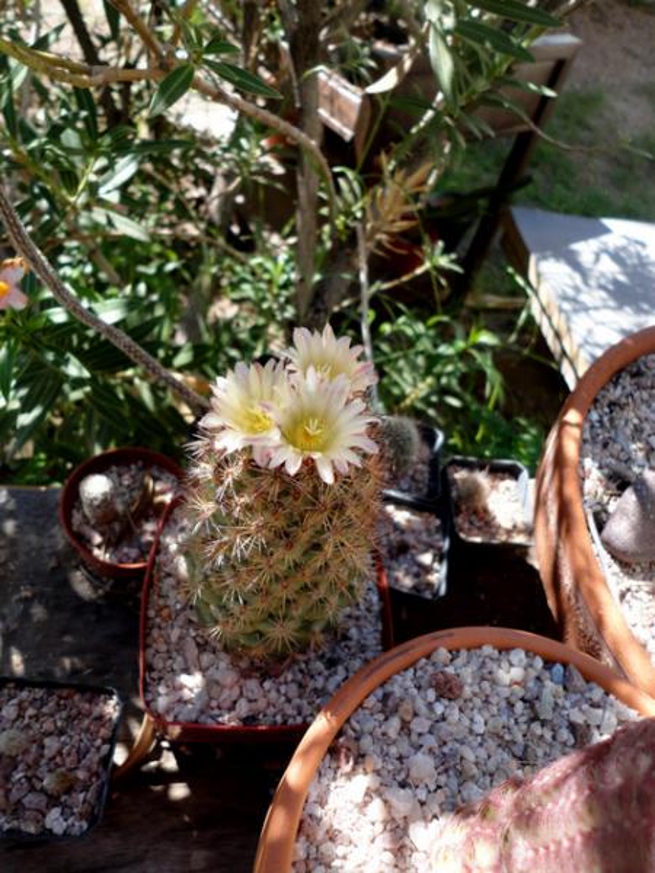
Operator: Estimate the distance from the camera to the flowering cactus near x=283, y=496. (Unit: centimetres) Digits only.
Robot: 43.8
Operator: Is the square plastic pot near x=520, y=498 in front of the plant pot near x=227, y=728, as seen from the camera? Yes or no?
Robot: No.
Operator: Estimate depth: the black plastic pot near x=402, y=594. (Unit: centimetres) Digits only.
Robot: 57.3
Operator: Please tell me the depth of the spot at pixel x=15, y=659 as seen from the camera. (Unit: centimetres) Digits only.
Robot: 53.7
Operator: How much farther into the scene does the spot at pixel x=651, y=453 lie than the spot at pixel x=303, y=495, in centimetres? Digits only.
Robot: 16.2
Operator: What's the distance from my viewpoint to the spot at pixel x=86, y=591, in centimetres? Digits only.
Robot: 56.5
